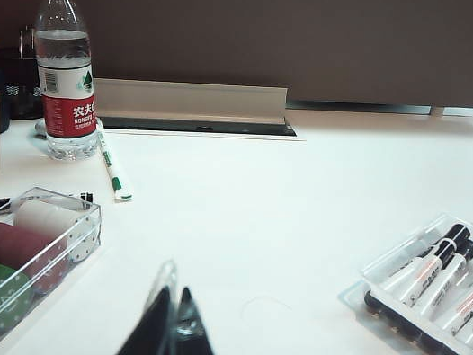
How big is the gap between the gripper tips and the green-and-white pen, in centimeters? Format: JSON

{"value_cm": 37.4}

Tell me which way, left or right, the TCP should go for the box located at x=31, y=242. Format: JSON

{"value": "left"}

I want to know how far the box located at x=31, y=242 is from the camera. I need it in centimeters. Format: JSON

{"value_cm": 31.6}

